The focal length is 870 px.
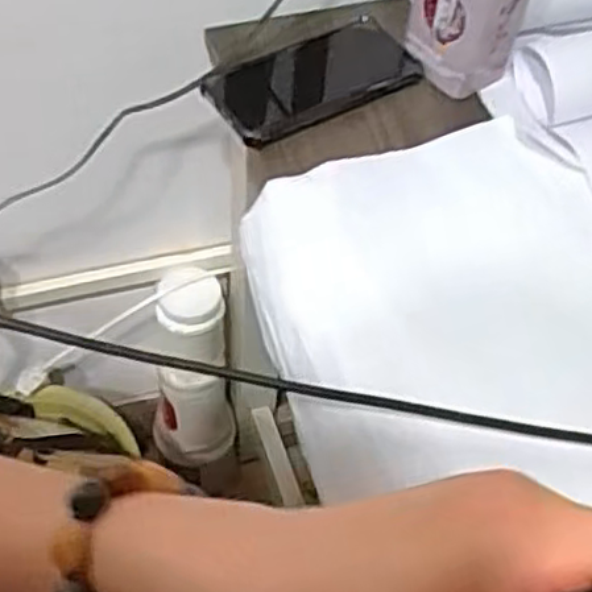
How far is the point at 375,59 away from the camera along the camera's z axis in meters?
0.731

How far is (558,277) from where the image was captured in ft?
1.931

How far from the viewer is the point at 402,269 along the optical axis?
0.599 m

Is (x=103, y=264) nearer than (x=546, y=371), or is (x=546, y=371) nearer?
(x=546, y=371)

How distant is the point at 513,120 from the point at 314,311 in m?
0.218

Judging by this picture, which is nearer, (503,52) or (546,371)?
(546,371)

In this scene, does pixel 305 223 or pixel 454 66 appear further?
pixel 454 66

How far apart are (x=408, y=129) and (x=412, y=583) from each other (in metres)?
0.531

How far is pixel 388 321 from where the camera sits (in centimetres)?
58.2

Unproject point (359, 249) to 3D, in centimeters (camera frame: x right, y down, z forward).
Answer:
(4.4, -3.2, 60.9)

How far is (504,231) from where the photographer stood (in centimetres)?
60.8

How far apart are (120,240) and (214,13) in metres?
0.294

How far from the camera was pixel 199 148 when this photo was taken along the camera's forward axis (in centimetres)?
87.9

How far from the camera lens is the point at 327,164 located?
0.646 metres

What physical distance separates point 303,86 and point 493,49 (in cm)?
17.3

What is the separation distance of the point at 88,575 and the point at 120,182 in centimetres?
65.1

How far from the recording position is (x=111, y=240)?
934 millimetres

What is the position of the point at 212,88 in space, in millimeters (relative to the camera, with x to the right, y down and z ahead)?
(-65, -160, 680)

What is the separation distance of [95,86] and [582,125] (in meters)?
0.419

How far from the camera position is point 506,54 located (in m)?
0.706

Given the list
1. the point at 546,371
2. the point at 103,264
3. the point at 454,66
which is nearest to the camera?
the point at 546,371

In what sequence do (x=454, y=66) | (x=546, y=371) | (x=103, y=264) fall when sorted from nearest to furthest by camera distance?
(x=546, y=371) < (x=454, y=66) < (x=103, y=264)

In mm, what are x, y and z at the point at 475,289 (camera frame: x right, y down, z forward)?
(120, -4, 586)
